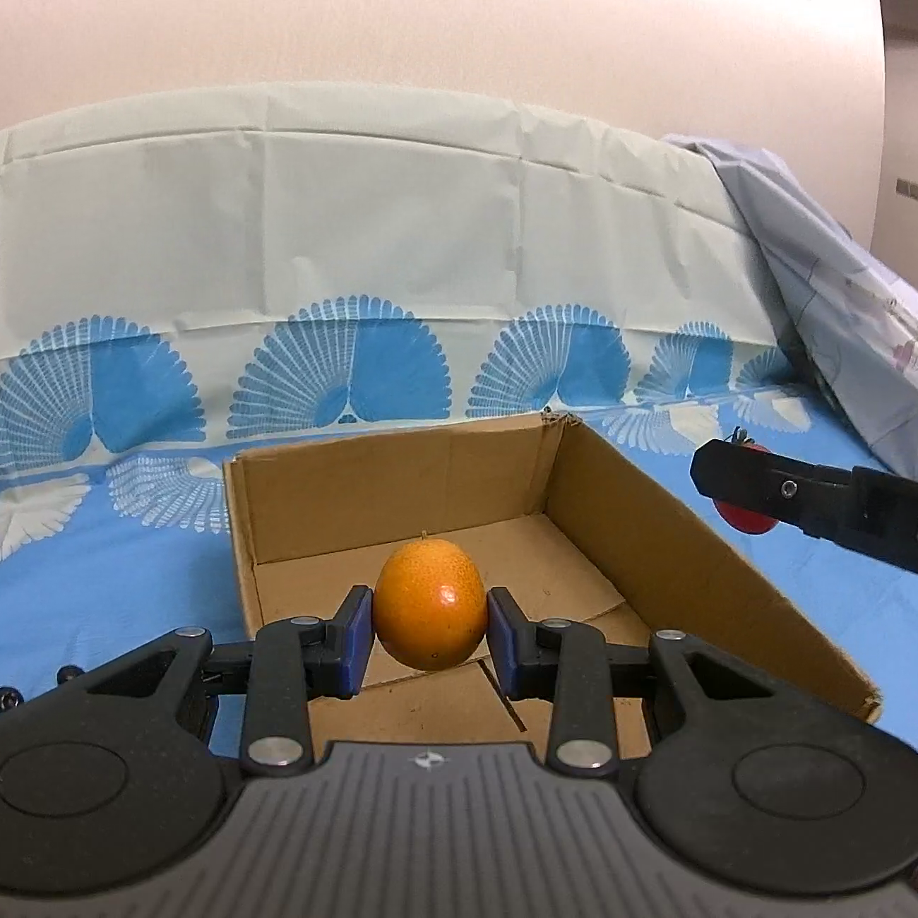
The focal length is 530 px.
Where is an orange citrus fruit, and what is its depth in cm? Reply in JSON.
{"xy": [430, 600], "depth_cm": 13.7}
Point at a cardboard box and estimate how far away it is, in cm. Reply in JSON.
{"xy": [559, 521], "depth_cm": 46.4}
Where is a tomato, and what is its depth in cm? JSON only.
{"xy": [743, 517], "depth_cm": 14.5}
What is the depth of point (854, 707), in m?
0.20
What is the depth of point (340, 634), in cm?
10.9
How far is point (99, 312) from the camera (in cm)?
44.9
